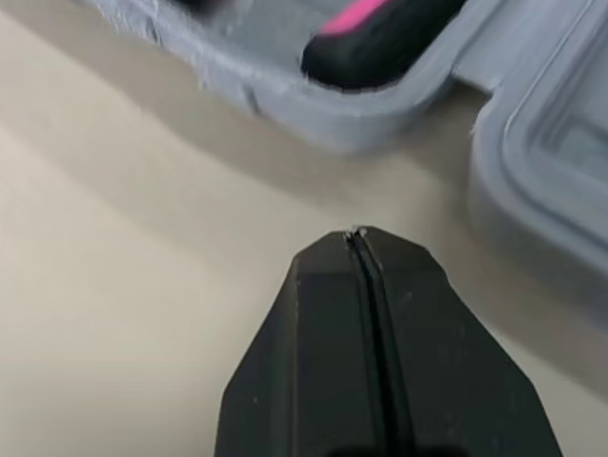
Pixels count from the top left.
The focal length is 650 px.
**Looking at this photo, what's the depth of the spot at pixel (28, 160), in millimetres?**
About 116 millimetres.

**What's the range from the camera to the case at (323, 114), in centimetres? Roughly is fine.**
Around 10 centimetres.

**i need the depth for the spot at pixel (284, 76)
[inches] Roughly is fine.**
Somewhere near 4 inches.

